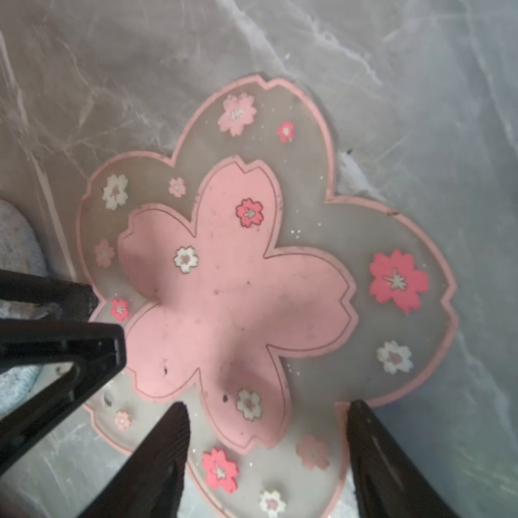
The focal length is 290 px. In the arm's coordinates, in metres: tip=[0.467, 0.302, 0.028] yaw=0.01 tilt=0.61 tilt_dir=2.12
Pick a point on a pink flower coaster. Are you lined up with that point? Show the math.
Pink flower coaster: pixel (252, 268)
Where the gripper would land if lowered straight down: (274, 400)
Gap right in the picture ≈ -0.009 m
Gap up in the picture ≈ 0.045 m
Picture right, in the arm's axes = (cos(yaw), sin(yaw)) = (cos(0.01), sin(0.01)) = (1.000, 0.010)
Picture up, in the arm's axes = (-sin(yaw), cos(yaw)) = (-0.010, 1.000)
Move = gap right × picture right + gap up × picture up = -0.009 × (1.000, 0.010) + 0.045 × (-0.010, 1.000) = (-0.009, 0.045) m
New position = tip + move = (0.467, 0.302) + (-0.009, 0.045) = (0.458, 0.347) m
Distance to move = √((-0.009)² + 0.045²) = 0.046 m
Lined up (within 0.02 m)? 0.046 ≥ 0.02, so no
